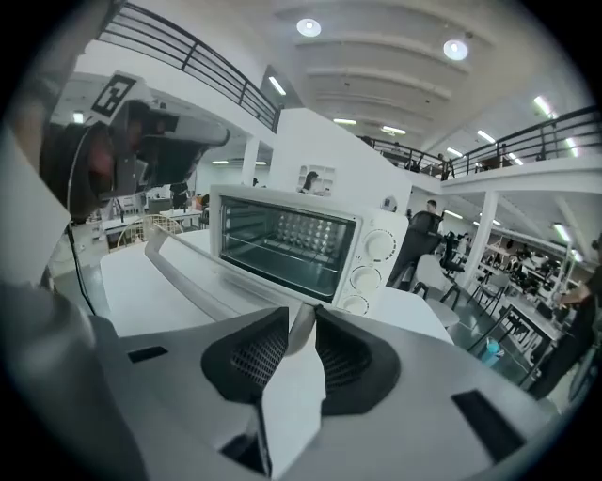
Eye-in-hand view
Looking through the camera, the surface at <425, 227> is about 3.2 ft away.
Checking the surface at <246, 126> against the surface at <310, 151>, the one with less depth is the surface at <246, 126>.
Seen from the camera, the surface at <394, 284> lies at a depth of 3.7 ft.
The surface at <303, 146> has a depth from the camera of 10.8 ft.
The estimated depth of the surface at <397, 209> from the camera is 10.7 ft.
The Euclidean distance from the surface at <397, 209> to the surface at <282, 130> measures 12.3 ft.
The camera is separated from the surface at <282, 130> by 10.9 ft.
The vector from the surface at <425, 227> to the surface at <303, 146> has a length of 11.3 ft.
